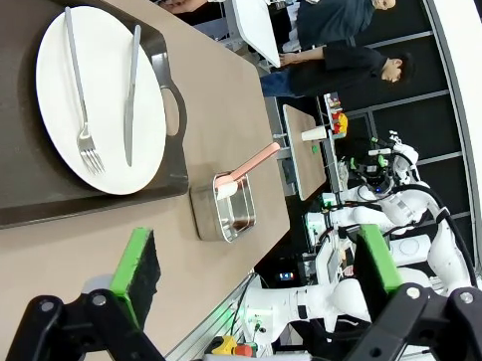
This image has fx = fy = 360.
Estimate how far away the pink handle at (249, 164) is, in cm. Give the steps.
Physical span ≈ 10.8 cm
Opposite edges: (232, 177), (278, 144)
Span in the image = √((278 - 232)² + (177 - 144)²) = 57 px
Distance from the camera = focal length × physical span / span in the image = 360 × 10.8 / 57 = 68.2 cm
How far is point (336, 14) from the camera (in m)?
2.716
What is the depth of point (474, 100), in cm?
297.0
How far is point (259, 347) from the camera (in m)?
1.043
